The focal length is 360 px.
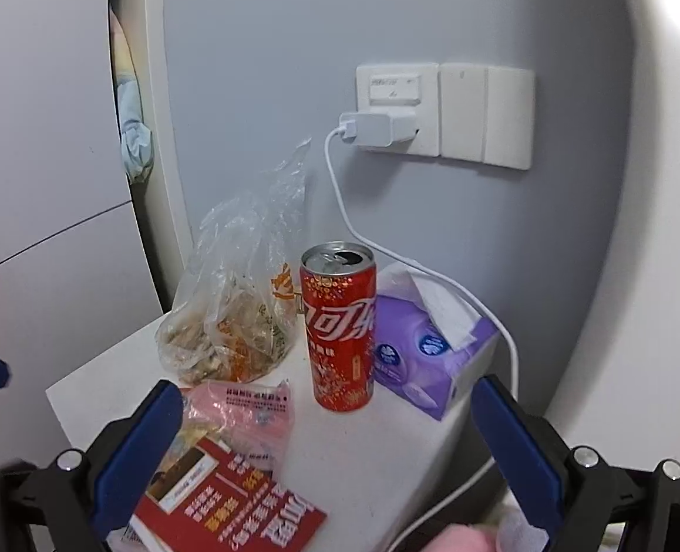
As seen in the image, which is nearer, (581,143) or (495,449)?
(495,449)

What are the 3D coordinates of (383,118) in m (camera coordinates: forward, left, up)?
(0.266, -0.035, 0.125)

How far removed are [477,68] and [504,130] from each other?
0.058 metres

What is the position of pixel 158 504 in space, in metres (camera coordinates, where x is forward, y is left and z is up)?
(0.205, 0.136, -0.171)

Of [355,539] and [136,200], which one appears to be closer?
[355,539]

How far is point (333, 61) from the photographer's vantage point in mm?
323

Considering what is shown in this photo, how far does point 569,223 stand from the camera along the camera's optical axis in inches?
10.53

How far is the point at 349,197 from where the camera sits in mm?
389

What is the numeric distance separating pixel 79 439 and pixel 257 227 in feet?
0.969

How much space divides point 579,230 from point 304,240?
30.6cm

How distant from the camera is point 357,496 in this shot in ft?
0.762

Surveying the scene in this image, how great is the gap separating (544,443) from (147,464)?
0.102 metres

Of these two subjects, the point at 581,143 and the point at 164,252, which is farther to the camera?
the point at 164,252

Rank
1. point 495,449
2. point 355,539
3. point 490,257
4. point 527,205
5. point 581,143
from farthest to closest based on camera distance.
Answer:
point 490,257
point 527,205
point 581,143
point 355,539
point 495,449

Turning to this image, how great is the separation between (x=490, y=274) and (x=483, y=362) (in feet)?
0.281

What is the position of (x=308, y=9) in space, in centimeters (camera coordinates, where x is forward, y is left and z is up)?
(30.5, 3.0, 28.5)

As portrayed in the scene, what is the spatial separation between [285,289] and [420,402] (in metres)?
0.172

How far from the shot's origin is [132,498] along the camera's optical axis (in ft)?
0.213

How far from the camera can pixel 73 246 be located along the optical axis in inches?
17.16

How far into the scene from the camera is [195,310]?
358mm

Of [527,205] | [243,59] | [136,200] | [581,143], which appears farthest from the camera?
[136,200]

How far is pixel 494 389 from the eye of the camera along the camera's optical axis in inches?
3.76

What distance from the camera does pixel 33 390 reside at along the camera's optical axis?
1.298 ft
